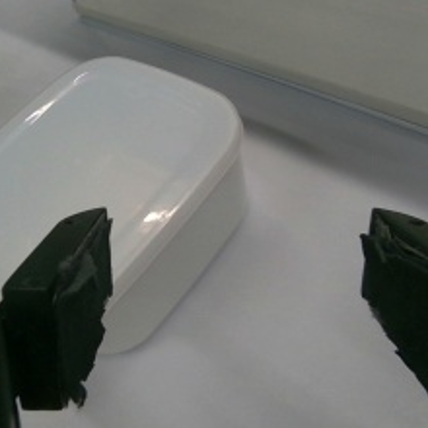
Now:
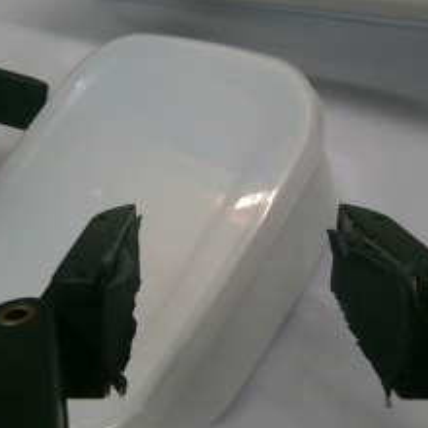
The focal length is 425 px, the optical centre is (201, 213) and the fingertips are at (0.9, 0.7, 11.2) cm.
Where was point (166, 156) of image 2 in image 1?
[123, 153]
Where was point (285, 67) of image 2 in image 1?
[222, 98]
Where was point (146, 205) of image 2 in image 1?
[102, 187]
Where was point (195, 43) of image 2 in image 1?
[161, 72]
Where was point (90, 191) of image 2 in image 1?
[61, 169]
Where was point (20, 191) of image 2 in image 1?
[5, 159]
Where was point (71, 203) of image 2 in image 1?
[45, 175]
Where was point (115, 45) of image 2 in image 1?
[96, 63]
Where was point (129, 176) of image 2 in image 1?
[93, 162]
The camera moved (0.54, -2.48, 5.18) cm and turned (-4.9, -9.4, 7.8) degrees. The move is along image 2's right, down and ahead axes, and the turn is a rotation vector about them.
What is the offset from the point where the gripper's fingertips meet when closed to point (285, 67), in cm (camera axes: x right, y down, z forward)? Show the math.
In image 1: (222, 98)
Lens distortion: small, but the point shifts too little to triangulate reliably
Depth ≈ 12.3 cm
Right of the camera = (x - centre x) * depth / focal length = (285 - 201) * 12.3 / 425 = 2.4 cm
Down from the camera = (y - centre y) * depth / focal length = (67 - 213) * 12.3 / 425 = -4.2 cm
From the fingertips = (right, down, depth) - fingertips = (2.4, -4.2, 12.3) - (0.9, 0.7, 11.2) = (1.5, -4.9, 1.1) cm
Is that point where the fingertips would close? no
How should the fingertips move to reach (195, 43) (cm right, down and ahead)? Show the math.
In image 1: (161, 72)
Lens distortion: small
With the camera's turn undone = (161, 72) rotated by (4.9, 9.4, -7.8) degrees = (209, 34)
Parallax in x = 209 - 195 = 14 px
Pixels from centre = 209 - 201 = 8 px
Depth = (focal length * move right - pixels from centre * move ahead) / parallax = (425 * 0.54 - 8 * 5.18) / 14 = (229.5 - 41.44) / 14 = 188.06 / 14 = 13.4 cm
Right of the camera = (x - centre x) * depth / focal length = (195 - 201) * 13.4 / 425 = -0.2 cm
Down from the camera = (y - centre y) * depth / focal length = (43 - 213) * 13.4 / 425 = -5.4 cm
From the fingertips = (right, down, depth) - fingertips = (-0.2, -5.4, 13.4) - (0.9, 0.7, 11.2) = (-1.1, -6.1, 2.2) cm
Is that point where the fingertips would close? no
